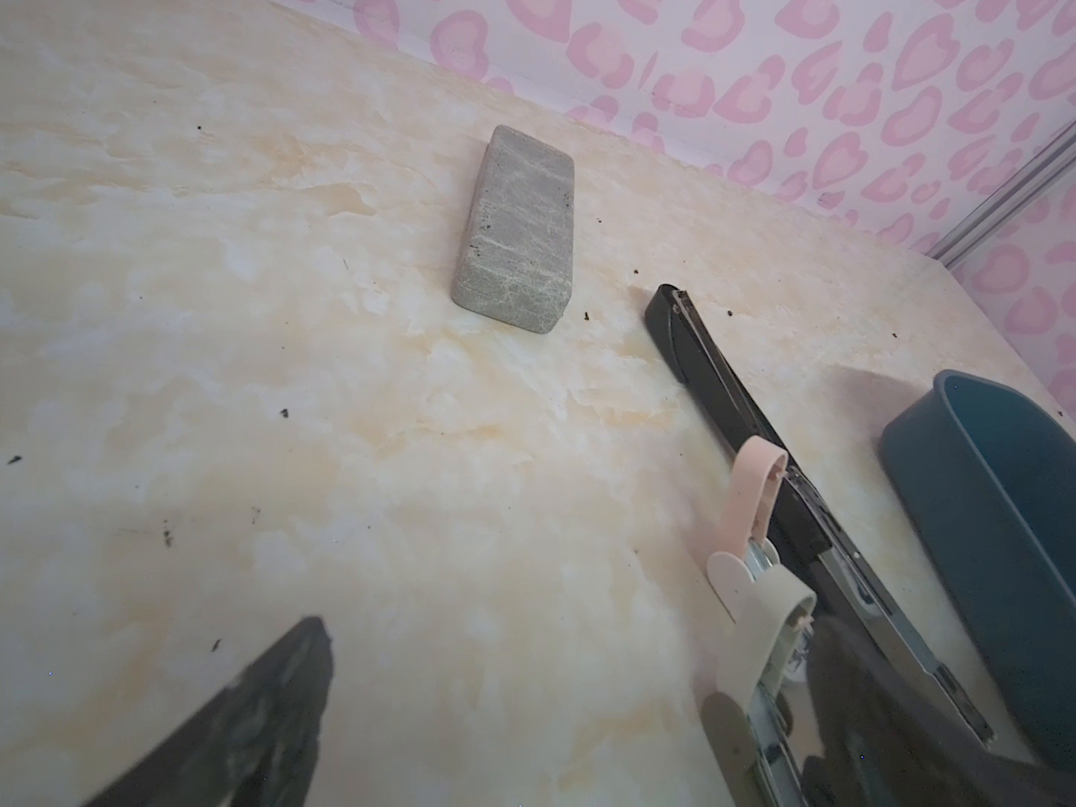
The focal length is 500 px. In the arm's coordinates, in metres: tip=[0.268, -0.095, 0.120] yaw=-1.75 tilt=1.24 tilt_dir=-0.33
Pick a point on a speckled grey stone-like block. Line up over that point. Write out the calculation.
Speckled grey stone-like block: at (516, 256)
Where the gripper would land: (422, 742)
Offset right in the image ≈ 0.005 m
Offset up in the image ≈ 0.212 m
Image right, in the arm's axes = (cos(yaw), sin(yaw)) = (cos(-1.75), sin(-1.75)) = (-0.178, -0.984)
Image up, in the arm's axes = (-sin(yaw), cos(yaw)) = (0.984, -0.178)
Move = offset right × image right + offset up × image up = 0.005 × (-0.178, -0.984) + 0.212 × (0.984, -0.178) = (0.208, -0.043) m
New position = tip + move = (0.268, -0.095) + (0.208, -0.043) = (0.476, -0.138) m
Distance to move = √(0.208² + (-0.043)²) = 0.212 m
Lined up to begin with (within 0.02 m)? 0.212 ≥ 0.02, so no
